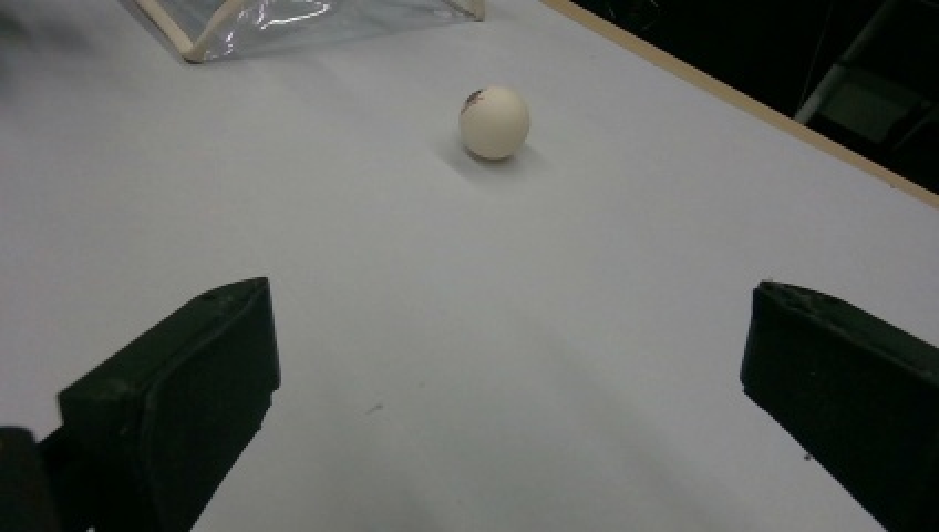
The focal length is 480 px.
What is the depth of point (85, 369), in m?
0.158
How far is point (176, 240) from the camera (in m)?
0.202
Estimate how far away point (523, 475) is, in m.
0.159
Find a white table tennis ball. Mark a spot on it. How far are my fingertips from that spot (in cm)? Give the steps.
Where the fingertips would meet: at (506, 293), depth: about 11.2 cm
White table tennis ball: at (494, 114), depth: about 25.4 cm
Forward = object depth - fingertip depth = 25.4 - 11.2 = 14.2 cm
Right of the fingertips: about 0.5 cm
Down from the fingertips: about -8.6 cm
Total distance = sqrt(forward^2 + right^2 + down^2) = sqrt(14.2^2 + 0.5^2 + (-8.6)^2) = 16.6 cm
